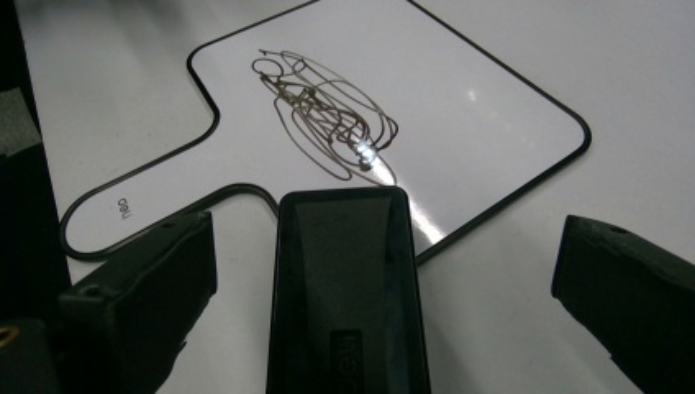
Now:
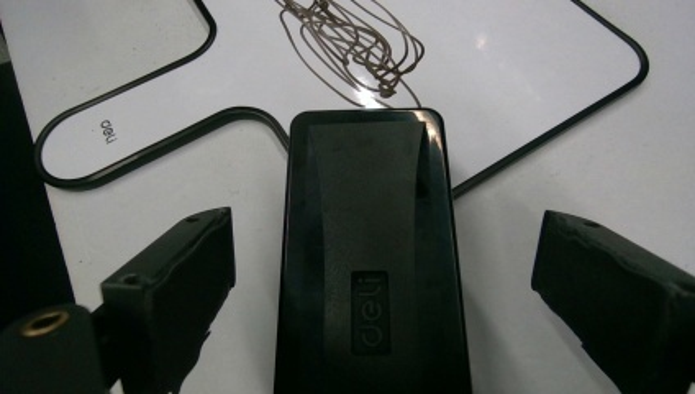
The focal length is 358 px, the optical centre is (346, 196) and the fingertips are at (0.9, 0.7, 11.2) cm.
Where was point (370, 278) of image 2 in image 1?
[346, 336]
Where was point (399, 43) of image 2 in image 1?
[376, 123]
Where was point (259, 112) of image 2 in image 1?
[255, 187]
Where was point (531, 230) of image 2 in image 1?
[498, 284]
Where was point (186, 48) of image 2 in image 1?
[193, 133]
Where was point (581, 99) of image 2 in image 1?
[535, 167]
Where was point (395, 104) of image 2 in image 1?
[373, 177]
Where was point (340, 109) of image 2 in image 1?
[321, 188]
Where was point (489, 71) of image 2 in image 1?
[455, 145]
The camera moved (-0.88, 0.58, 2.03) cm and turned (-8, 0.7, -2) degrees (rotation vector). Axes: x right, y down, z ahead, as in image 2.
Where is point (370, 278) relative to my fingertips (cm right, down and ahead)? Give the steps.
Match in image 1: (346, 336)
Lens distortion: small
Without the rotation = (346, 336) rotated by (8, -0.7, 2) degrees = (338, 281)
Shift in x = 338 − 370 = -32 px
Pixels from centre = 338 − 346 = -8 px
Depth = (focal length × move right − pixels from centre × move ahead) ÷ shift = (358 × (-0.88) − (-8) × 2.03) ÷ (-32) = (-315.04 − (-16.24)) ÷ (-32) = -298.8 ÷ (-32) = 9.3 cm
Right of the camera = (x − centre x) × depth ÷ focal length = (370 − 346) × 9.3 ÷ 358 = 0.6 cm
Down from the camera = (y − centre y) × depth ÷ focal length = (278 − 196) × 9.3 ÷ 358 = 2.1 cm
From the fingertips = (right, down, depth) − fingertips = (0.6, 2.1, 9.3) − (0.9, 0.7, 11.2) = (-0.3, 1.4, -1.9) cm
Between the fingers? yes
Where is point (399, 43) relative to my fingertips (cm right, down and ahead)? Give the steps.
Match in image 1: (376, 123)
Lens distortion: small
Without the rotation = (376, 123) rotated by (8, -0.7, 2) degrees = (376, 70)
Shift in y = 70 − 43 = 27 px
Pixels from centre = 70 − 196 = -126 px
Depth = (focal length × move down − pixels from centre × move ahead) ÷ shift = (358 × 0.58 − (-126) × 2.03) ÷ 27 = (207.64 − (-255.78)) ÷ 27 = 463.42 ÷ 27 = 17.2 cm
Right of the camera = (x − centre x) × depth ÷ focal length = (399 − 346) × 17.2 ÷ 358 = 2.5 cm
Down from the camera = (y − centre y) × depth ÷ focal length = (43 − 196) × 17.2 ÷ 358 = -7.4 cm
From the fingertips = (right, down, depth) − fingertips = (2.5, -7.4, 17.2) − (0.9, 0.7, 11.2) = (1.6, -8.1, 6.0) cm
Between the fingers? no
